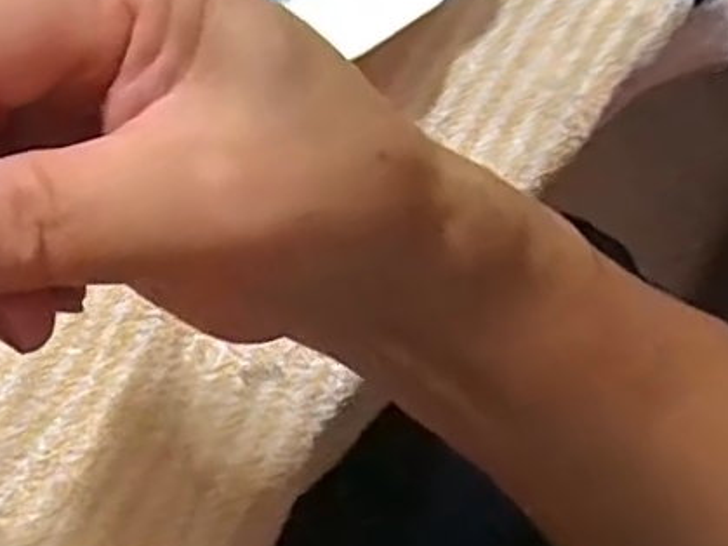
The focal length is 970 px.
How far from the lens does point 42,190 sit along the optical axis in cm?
14.6

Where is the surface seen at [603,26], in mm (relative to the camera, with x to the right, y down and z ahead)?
(79, -87, 364)

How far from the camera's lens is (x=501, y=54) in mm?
347

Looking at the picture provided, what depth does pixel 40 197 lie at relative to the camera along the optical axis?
0.15m

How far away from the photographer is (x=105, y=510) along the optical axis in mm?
262

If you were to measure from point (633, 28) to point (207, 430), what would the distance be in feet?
0.68

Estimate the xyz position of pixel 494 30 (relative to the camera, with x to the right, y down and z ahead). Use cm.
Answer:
(4.2, -8.4, 34.9)

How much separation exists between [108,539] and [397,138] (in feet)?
0.50

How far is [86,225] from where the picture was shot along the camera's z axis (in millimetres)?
145

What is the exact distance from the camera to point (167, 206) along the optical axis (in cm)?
14.5

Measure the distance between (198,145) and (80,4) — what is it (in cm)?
3.2

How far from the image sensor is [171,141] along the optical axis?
14.7cm

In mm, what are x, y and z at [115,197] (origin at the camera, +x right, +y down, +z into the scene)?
(-38, -11, 144)

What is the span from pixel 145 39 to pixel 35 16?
0.061 feet

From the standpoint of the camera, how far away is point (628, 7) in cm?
36.9

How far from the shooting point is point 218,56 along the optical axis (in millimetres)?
155
